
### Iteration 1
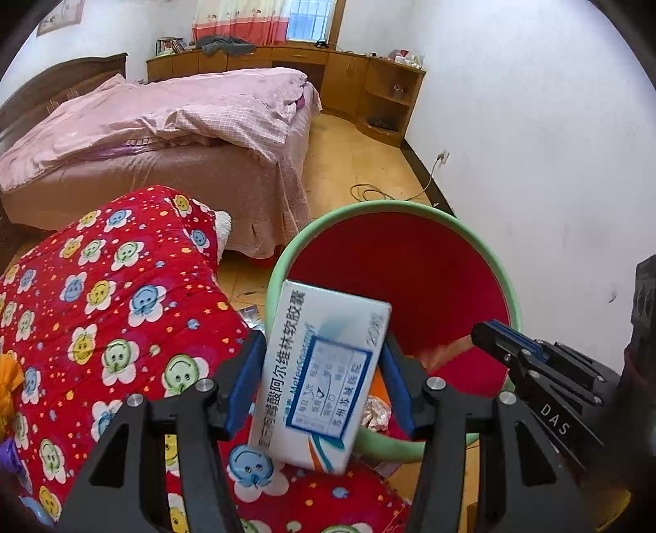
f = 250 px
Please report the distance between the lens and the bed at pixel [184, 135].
0.544m.
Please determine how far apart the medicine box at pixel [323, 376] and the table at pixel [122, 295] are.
0.184m.
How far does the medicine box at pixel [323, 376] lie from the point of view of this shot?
0.095m.

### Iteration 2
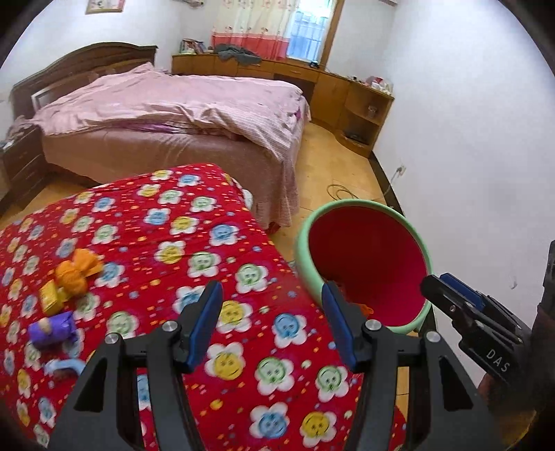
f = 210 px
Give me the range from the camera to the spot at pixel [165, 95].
1.019m.

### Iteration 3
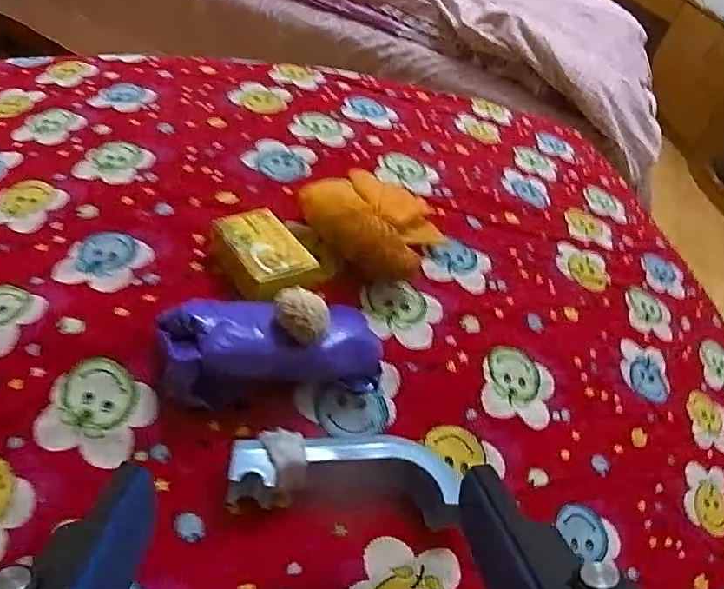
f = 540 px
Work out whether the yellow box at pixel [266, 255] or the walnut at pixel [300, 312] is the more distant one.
The yellow box.
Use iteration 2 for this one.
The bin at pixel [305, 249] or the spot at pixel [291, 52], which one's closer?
The bin at pixel [305, 249].

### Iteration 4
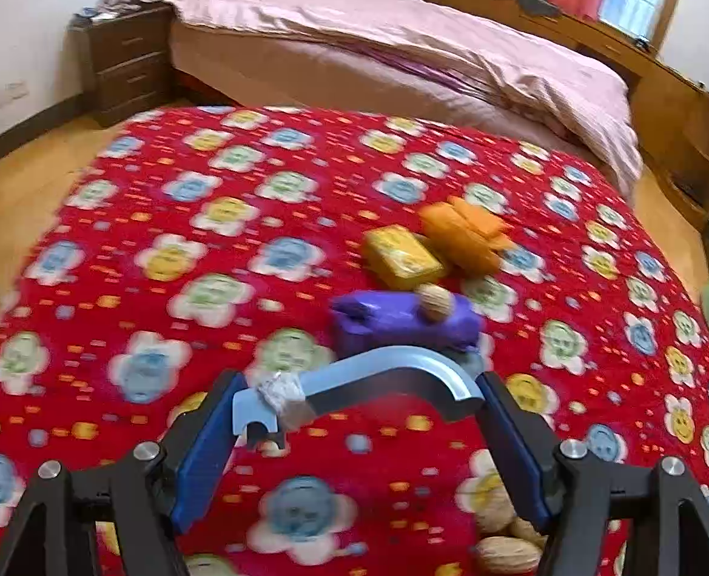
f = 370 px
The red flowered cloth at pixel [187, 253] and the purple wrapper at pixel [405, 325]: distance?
0.136m.

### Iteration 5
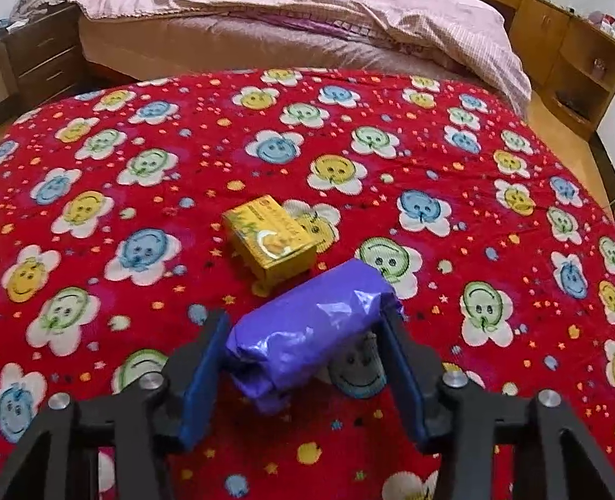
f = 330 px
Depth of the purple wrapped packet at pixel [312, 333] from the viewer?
0.102m.
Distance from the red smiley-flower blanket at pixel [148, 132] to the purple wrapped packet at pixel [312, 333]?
0.202m.
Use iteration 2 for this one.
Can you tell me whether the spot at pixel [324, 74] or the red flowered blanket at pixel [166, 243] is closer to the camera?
The red flowered blanket at pixel [166, 243].
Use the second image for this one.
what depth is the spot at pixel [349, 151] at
2.236m.
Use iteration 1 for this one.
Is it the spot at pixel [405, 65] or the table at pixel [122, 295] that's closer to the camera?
The table at pixel [122, 295].
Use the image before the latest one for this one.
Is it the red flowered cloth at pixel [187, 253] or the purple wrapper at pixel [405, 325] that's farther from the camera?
The red flowered cloth.
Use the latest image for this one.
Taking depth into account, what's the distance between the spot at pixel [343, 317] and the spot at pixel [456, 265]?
0.091m.
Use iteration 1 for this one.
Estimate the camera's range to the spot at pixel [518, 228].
0.759m.
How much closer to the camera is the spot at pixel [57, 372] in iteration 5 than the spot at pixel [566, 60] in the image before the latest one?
1.178m.
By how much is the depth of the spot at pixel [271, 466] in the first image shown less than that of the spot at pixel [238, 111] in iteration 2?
0.588m.
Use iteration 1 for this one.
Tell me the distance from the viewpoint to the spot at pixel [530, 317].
0.663m.
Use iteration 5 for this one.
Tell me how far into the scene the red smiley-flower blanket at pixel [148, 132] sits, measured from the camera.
0.219m.
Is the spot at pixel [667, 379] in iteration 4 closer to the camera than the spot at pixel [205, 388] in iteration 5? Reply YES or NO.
NO.
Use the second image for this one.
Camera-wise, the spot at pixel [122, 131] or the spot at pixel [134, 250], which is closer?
The spot at pixel [134, 250].
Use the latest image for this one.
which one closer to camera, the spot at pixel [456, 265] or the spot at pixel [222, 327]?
The spot at pixel [222, 327].
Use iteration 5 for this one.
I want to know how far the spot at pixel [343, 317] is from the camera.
0.107m.
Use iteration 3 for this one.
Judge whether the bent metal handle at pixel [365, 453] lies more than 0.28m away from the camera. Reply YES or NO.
NO.
